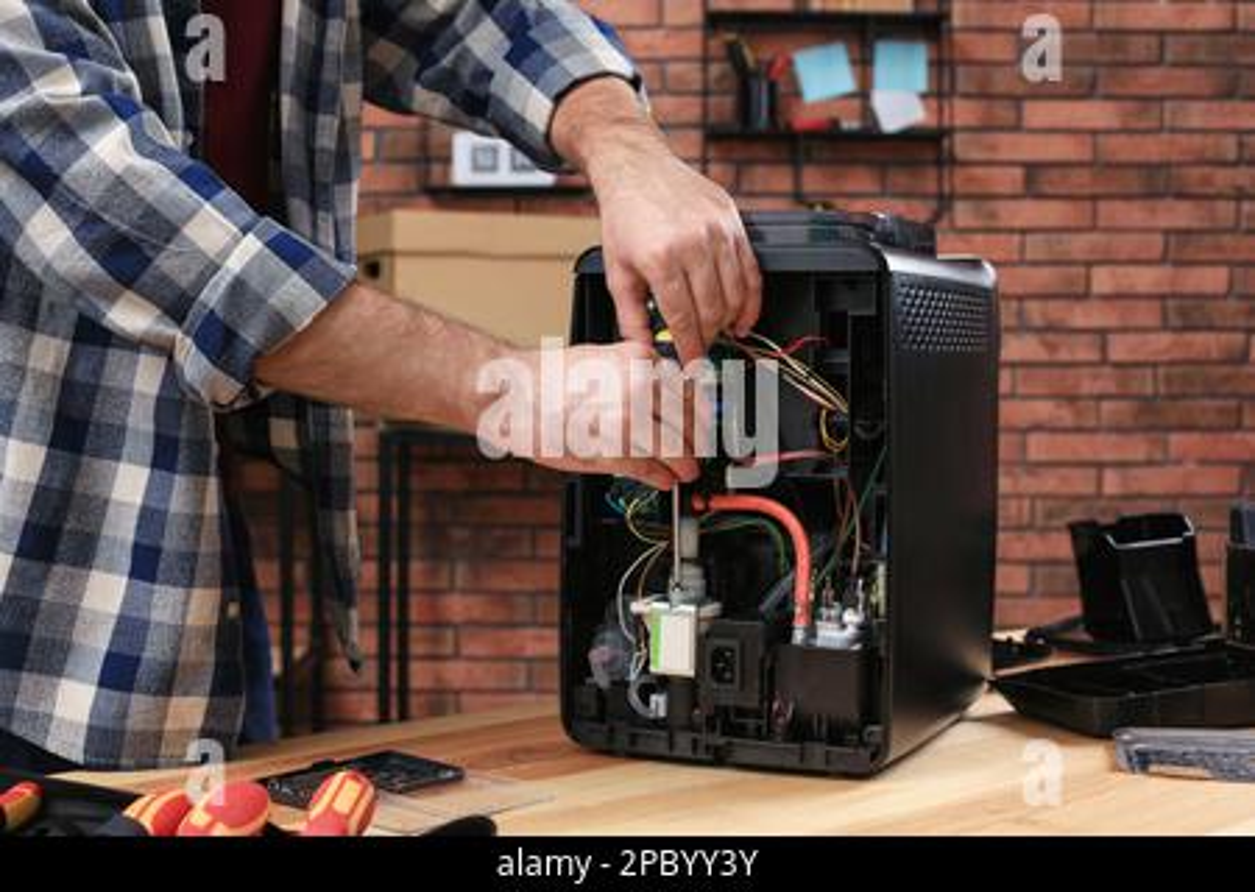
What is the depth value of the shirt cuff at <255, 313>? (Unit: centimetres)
around 129.9 cm
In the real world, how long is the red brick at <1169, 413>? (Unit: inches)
around 8.6 in
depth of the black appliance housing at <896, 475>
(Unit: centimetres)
around 134.2 cm
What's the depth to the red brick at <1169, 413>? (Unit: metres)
around 3.669 m
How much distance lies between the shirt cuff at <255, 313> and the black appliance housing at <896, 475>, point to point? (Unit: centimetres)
around 37.5 cm
